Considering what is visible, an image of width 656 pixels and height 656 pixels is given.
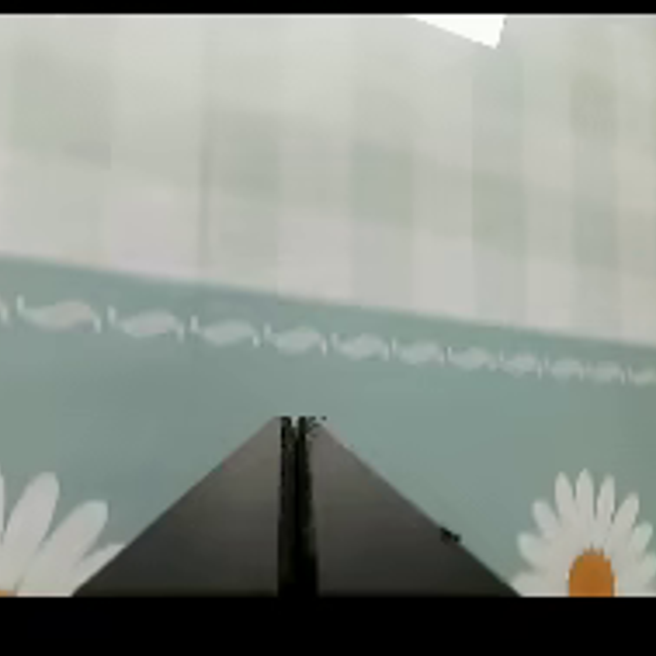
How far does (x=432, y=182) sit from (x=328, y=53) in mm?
81

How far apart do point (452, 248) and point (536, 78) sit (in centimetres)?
12.3

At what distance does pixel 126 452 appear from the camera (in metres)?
0.317

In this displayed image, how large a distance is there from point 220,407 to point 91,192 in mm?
100

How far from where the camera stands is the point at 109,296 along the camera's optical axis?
1.048ft

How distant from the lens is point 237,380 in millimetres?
347

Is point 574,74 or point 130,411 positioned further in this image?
point 574,74

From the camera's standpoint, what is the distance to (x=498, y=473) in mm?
425

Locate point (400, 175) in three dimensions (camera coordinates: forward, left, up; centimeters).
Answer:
(40.7, -3.5, 7.4)

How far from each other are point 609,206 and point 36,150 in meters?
0.332

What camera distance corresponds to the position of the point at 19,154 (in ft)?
0.996

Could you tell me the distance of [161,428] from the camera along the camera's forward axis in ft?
1.068

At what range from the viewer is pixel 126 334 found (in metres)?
0.322

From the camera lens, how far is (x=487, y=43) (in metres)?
0.449

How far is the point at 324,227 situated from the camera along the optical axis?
0.379 m

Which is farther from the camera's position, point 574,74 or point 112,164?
point 574,74

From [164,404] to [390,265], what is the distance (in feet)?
0.434

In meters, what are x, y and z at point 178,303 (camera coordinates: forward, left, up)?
(0.336, 0.060, 0.010)

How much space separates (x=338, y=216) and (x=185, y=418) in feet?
0.389

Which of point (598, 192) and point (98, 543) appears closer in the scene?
point (98, 543)

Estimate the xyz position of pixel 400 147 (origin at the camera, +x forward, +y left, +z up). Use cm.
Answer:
(40.8, -3.6, 8.8)
